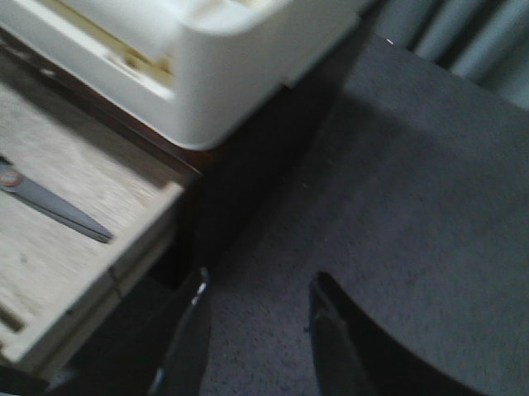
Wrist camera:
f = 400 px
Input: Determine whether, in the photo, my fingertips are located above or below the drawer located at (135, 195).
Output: Below
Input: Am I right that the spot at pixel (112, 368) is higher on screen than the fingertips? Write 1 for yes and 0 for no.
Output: 0
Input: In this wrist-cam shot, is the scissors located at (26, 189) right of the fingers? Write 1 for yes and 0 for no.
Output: 0
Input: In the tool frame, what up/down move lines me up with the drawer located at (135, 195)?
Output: 25 millimeters down
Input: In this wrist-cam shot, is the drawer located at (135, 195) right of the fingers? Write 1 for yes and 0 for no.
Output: 0
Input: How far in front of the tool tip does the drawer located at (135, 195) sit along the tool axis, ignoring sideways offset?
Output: Approx. 147 millimeters
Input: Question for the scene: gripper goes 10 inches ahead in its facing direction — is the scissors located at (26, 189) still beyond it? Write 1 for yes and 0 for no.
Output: 0
